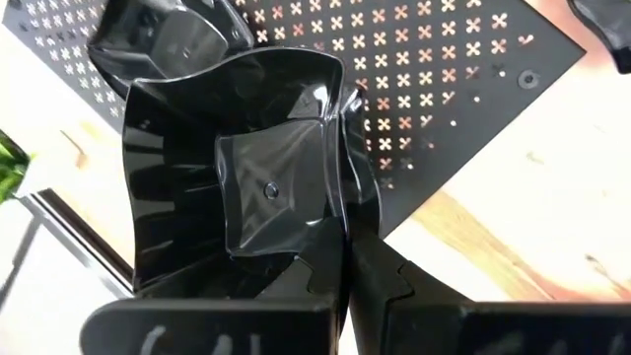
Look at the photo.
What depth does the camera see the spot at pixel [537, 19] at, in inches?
5.9 in
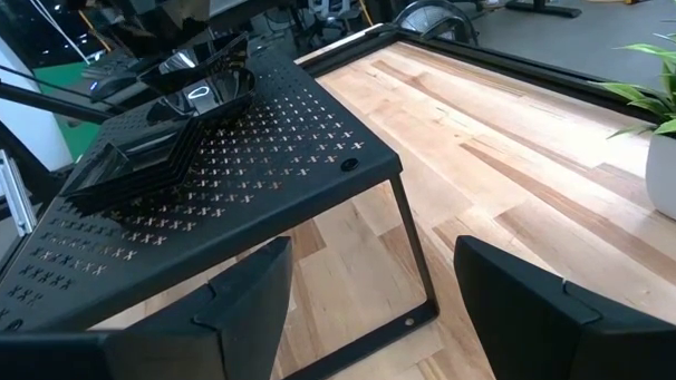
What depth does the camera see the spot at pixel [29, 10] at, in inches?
111.7 in
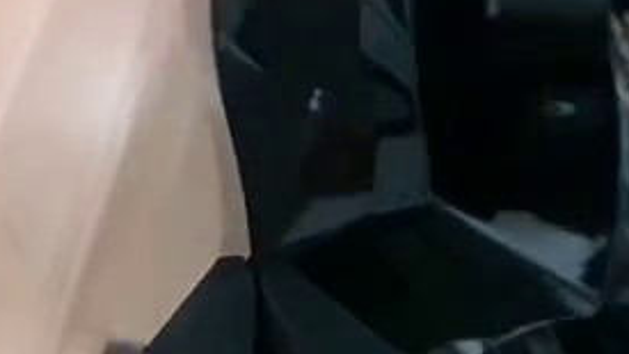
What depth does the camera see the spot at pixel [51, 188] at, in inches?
14.0 in
